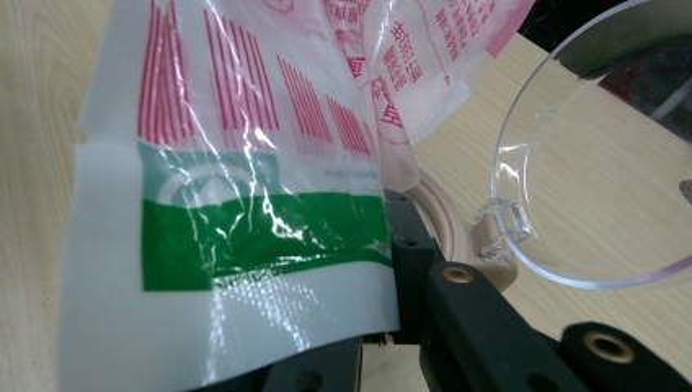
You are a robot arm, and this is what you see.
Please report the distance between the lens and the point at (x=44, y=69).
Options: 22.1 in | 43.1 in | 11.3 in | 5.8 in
11.3 in
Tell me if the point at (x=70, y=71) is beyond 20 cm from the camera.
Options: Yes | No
Yes
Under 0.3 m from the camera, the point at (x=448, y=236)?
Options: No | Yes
Yes
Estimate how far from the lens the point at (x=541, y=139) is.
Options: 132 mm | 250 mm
132 mm
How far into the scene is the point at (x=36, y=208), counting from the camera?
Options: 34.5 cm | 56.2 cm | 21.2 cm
21.2 cm
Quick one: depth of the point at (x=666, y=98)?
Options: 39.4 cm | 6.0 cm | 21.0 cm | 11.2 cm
11.2 cm
